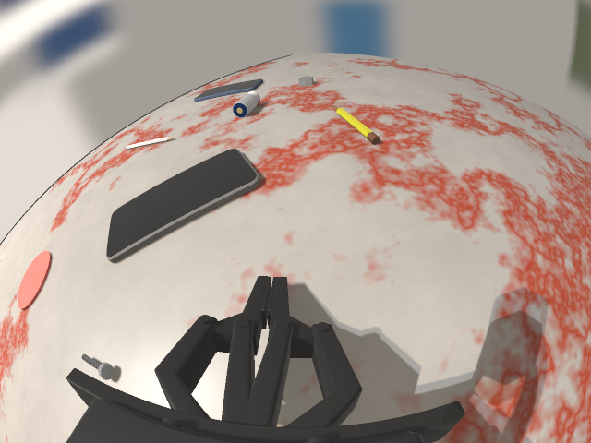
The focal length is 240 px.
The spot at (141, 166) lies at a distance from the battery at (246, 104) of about 17.4 centimetres.
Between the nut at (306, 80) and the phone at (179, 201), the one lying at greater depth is the nut.
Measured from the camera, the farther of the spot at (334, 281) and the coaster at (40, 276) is the coaster at (40, 276).
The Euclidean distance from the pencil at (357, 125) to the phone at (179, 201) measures 19.5 centimetres.
